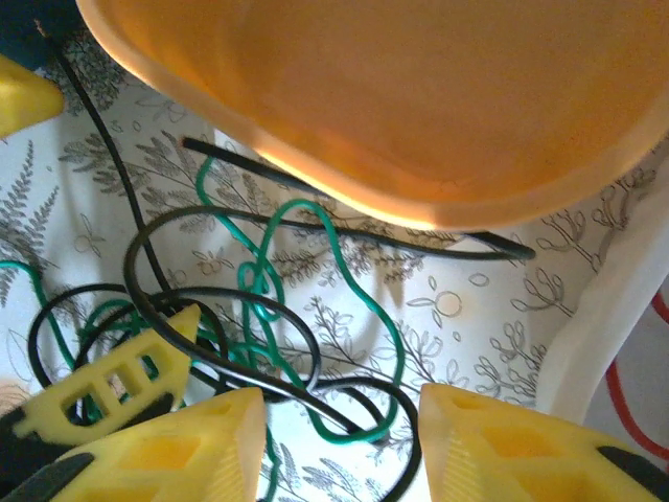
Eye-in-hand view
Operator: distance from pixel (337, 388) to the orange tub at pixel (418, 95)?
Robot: 4.4 inches
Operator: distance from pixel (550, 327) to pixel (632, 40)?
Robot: 3.8 inches
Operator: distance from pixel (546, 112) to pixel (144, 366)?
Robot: 6.4 inches
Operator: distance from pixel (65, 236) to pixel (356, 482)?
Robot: 6.4 inches
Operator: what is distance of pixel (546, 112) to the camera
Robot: 5.5 inches
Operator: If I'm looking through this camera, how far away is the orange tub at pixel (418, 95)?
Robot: 5.9 inches
